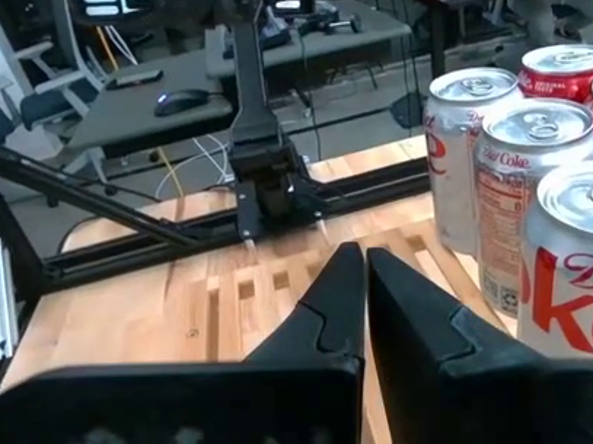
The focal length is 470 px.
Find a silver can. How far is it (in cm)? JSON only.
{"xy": [474, 89], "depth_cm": 29.1}
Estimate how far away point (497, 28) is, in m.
3.433
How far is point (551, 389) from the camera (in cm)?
3.6
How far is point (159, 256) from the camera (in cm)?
69.4
